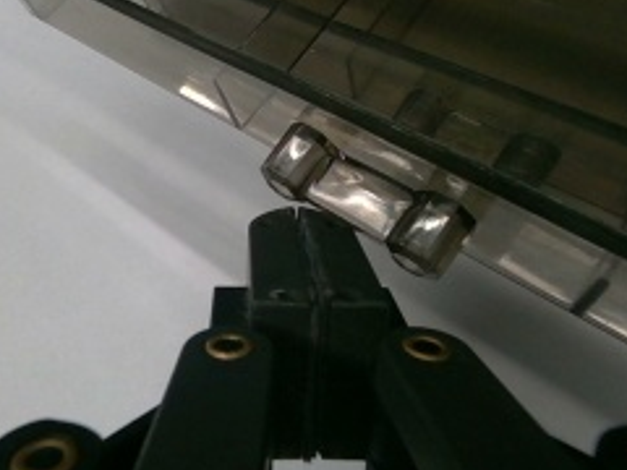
Estimate the distance that separates the point at x=359, y=171 and the point at x=434, y=241. (Unit: centimetres) Format: JSON
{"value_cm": 1.5}
Please report the distance between the lens and the point at x=338, y=403. (Unit: centimetres) Format: JSON
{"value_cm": 7.5}
Distance, the point at x=539, y=353 to the point at x=309, y=173? (Unit: centimetres) Format: JSON
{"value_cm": 7.7}
For the point at x=408, y=296 and the point at x=359, y=171, which is farther from the camera? Format: JSON
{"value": "point at x=408, y=296"}
Which of these two is further from the camera: the point at x=434, y=241, the point at x=531, y=327? Format: JSON
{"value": "point at x=531, y=327"}
How far from the camera would you say the point at x=539, y=353 is? (Unit: centimetres) Format: JSON
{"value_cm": 13.1}
Estimate the camera's range to the point at x=309, y=173. (Unit: centimetres) Format: JSON
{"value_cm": 8.3}
